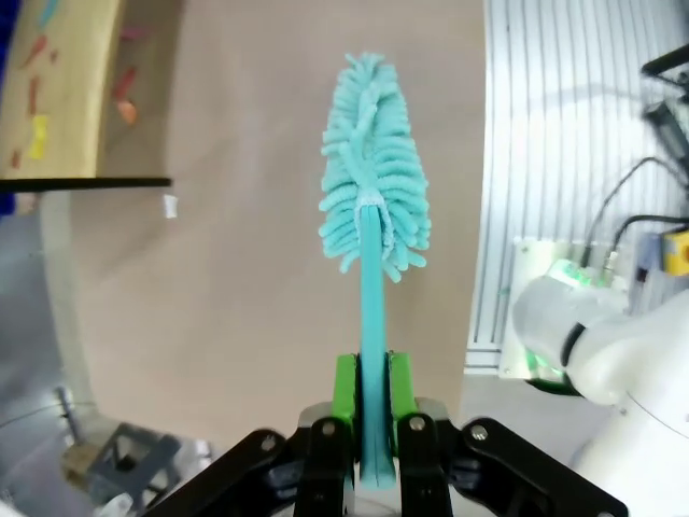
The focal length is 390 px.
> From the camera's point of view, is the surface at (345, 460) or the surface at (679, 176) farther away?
surface at (679, 176)
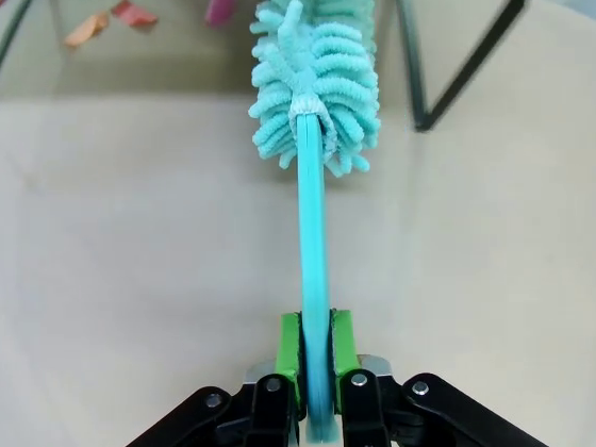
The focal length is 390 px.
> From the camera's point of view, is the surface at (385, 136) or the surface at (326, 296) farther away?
surface at (385, 136)
